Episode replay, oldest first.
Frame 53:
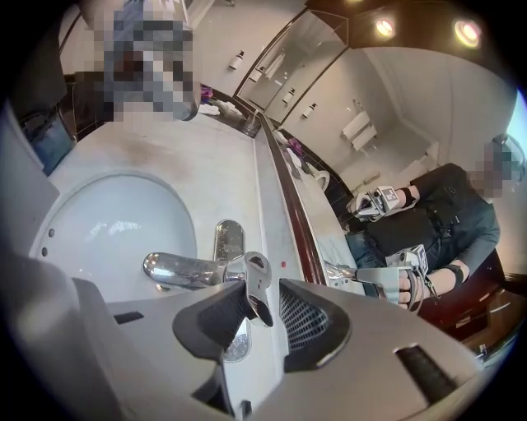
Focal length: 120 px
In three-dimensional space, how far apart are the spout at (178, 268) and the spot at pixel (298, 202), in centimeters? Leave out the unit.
22.8
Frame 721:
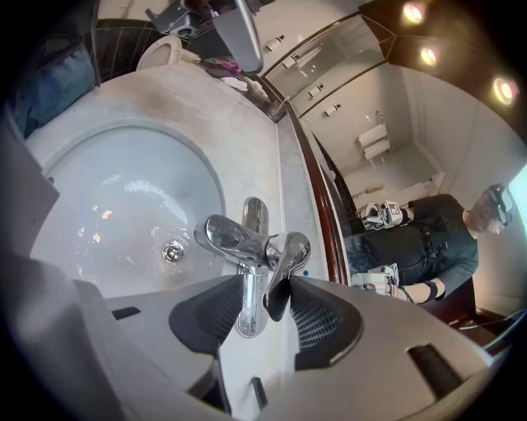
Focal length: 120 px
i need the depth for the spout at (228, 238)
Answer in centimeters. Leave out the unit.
11.0
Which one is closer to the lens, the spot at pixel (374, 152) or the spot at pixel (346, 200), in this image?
spot at pixel (374, 152)
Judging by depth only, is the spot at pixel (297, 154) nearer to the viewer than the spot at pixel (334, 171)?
yes
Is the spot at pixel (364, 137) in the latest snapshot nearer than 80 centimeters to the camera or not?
no
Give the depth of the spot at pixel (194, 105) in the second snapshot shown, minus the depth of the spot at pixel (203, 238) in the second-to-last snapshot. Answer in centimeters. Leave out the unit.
3.4
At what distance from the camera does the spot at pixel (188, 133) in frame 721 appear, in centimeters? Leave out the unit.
22.3
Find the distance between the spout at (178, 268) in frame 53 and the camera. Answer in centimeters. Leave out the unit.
10.7
